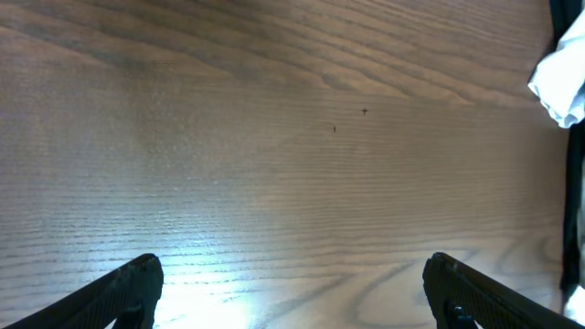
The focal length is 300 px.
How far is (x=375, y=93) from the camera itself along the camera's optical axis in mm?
294

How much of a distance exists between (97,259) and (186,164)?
90mm

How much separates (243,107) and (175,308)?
16.8 cm

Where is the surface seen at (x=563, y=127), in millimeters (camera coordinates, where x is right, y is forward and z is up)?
(401, 439, 56)

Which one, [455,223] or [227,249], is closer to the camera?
[227,249]

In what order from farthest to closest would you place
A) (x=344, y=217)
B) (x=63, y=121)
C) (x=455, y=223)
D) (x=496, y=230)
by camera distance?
(x=496, y=230)
(x=455, y=223)
(x=344, y=217)
(x=63, y=121)

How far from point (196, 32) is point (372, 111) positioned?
6.84 inches

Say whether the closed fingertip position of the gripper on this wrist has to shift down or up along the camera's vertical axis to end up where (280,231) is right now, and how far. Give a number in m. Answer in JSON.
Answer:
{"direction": "down", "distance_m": 0.025}

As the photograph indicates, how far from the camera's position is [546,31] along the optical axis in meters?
0.402

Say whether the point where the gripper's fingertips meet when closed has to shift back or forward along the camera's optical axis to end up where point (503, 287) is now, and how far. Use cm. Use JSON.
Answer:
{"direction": "back", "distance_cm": 2.1}

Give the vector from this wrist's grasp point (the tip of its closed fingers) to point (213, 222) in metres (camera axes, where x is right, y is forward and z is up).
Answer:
(-0.065, 0.144, -0.013)

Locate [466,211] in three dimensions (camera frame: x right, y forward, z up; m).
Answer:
(0.213, 0.365, -0.057)

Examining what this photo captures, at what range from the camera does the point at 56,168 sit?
0.637 ft

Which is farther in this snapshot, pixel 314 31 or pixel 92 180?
pixel 314 31

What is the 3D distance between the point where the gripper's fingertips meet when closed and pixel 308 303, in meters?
0.211

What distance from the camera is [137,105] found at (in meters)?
0.210

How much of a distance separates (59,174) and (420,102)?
326 mm

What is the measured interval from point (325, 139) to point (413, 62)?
0.436ft

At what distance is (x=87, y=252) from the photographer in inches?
8.06

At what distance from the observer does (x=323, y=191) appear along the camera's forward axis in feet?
0.913

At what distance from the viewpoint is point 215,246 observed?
0.241 meters

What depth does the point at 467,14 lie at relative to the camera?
338 millimetres

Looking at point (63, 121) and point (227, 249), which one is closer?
point (63, 121)

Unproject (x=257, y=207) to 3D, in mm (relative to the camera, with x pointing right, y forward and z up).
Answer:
(-32, 253, -36)

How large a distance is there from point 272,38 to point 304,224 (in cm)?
16.4

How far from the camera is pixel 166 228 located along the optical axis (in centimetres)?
22.5

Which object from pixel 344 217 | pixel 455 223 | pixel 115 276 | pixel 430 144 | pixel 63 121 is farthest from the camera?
pixel 455 223
